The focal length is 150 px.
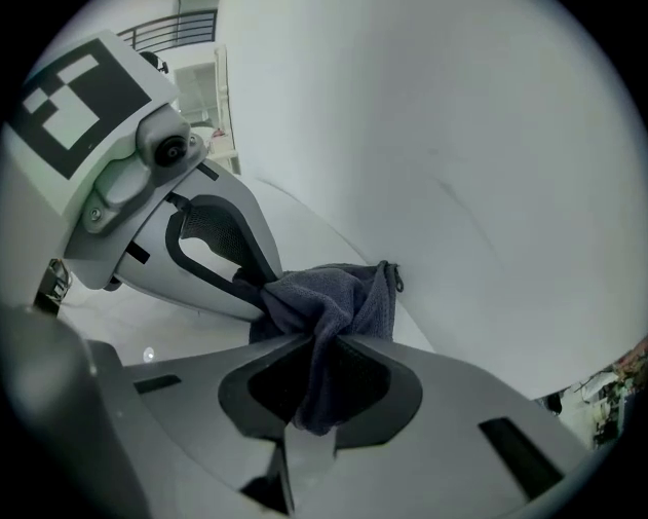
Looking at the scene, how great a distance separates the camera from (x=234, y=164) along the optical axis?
80.8cm

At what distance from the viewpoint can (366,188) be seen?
13.7cm

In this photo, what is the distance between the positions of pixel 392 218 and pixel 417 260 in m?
0.041

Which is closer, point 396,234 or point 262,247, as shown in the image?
point 262,247

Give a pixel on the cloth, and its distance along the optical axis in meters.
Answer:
[340,297], 0.112 meters

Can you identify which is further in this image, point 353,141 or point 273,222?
point 273,222

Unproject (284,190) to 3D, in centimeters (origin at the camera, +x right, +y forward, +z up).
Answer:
(-8.4, 31.0, 14.7)

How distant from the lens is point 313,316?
10.9cm

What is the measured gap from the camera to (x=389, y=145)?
0.318 ft

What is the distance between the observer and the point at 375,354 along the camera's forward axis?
0.070 m

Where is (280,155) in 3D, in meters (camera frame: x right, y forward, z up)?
(-0.086, 0.268, 0.206)

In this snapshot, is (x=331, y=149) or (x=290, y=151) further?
(x=290, y=151)

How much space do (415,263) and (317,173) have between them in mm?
164

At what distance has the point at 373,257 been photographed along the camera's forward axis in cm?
16.4

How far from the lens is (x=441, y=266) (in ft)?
0.330

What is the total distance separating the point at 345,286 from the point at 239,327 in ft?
0.345

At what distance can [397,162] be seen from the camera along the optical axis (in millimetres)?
99
